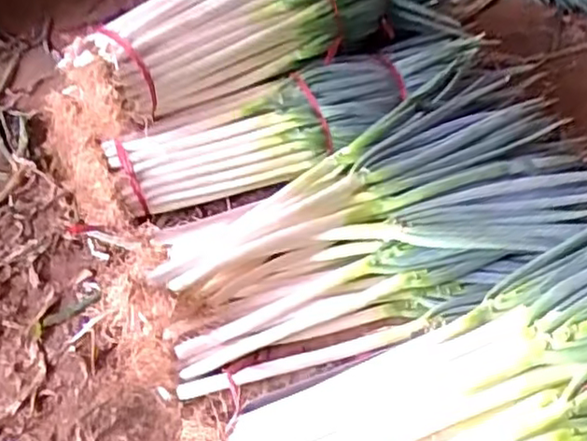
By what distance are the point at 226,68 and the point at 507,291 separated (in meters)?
0.751

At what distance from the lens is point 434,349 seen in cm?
80.6

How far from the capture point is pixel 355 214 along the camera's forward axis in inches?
45.50

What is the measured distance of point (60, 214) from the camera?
4.686 feet

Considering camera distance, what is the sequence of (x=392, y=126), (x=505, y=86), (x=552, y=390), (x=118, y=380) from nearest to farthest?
(x=552, y=390)
(x=118, y=380)
(x=392, y=126)
(x=505, y=86)

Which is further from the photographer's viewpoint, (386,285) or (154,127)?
(154,127)

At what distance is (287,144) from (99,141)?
1.219 feet

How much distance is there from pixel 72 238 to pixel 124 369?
38.9 centimetres

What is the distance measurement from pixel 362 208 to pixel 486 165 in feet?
0.813

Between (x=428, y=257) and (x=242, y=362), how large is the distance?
0.343 metres

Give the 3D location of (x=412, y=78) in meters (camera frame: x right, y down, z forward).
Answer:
(0.261, -0.311, 1.481)

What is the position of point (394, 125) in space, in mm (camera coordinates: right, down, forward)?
(196, -184, 1318)

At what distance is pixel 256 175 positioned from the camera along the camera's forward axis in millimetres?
1378

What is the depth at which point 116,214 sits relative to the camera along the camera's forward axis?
4.398 ft

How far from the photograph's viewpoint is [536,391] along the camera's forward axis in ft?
2.368

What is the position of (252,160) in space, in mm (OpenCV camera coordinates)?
(-82, -120, 1368)

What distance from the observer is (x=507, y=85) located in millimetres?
1452

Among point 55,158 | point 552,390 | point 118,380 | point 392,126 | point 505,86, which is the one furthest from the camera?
point 55,158

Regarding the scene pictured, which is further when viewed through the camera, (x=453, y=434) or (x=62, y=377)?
(x=62, y=377)

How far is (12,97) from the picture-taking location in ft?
6.266

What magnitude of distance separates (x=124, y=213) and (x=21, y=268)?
0.210m

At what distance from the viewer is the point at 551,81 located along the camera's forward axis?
5.428 ft

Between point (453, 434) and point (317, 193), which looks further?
point (317, 193)
